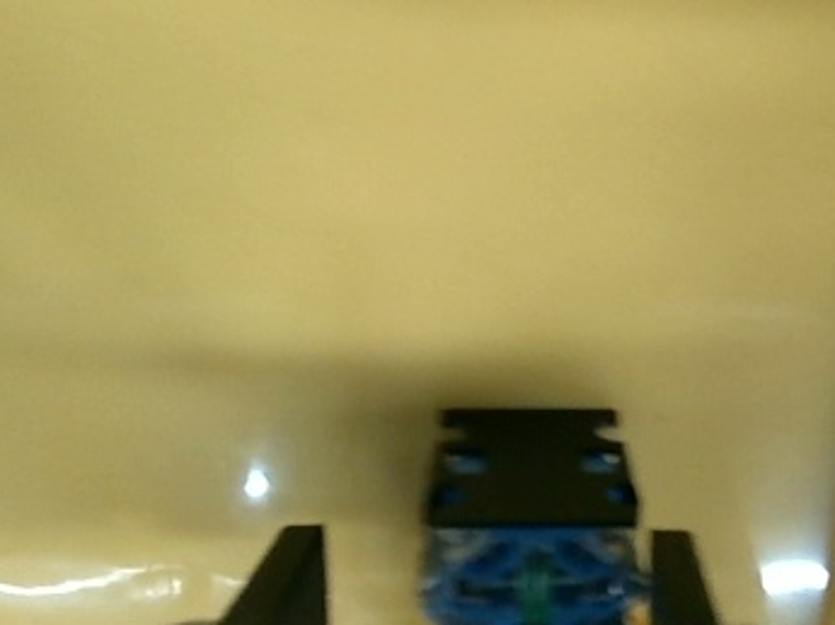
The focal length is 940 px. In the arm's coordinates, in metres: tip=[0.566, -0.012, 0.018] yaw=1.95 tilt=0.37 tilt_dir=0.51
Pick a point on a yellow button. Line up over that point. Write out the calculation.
Yellow button: at (526, 565)
Where the gripper would land: (493, 579)
Gap right in the picture ≈ 0.006 m
Gap up in the picture ≈ 0.012 m
Picture right, in the arm's axes = (cos(yaw), sin(yaw)) = (cos(1.95), sin(1.95)) = (-0.370, 0.929)
Picture up, in the arm's axes = (-sin(yaw), cos(yaw)) = (-0.929, -0.370)
Move = gap right × picture right + gap up × picture up = 0.006 × (-0.370, 0.929) + 0.012 × (-0.929, -0.370) = (-0.013, 0.001) m
New position = tip + move = (0.566, -0.012) + (-0.013, 0.001) = (0.553, -0.011) m
Distance to move = √((-0.013)² + 0.001²) = 0.013 m
Lined up before moving (within 0.02 m)? 0.013 < 0.02, so yes
